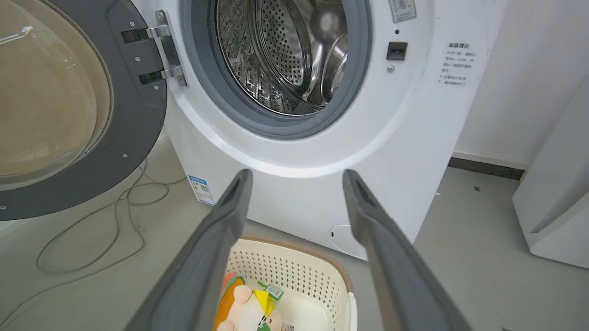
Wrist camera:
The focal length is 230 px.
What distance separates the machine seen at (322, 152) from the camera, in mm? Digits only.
423
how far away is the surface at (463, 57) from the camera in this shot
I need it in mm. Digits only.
245
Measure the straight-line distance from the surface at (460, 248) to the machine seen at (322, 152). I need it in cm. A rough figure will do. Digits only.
47
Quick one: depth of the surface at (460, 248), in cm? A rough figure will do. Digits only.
57
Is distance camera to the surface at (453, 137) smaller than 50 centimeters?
yep
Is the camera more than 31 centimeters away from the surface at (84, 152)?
yep
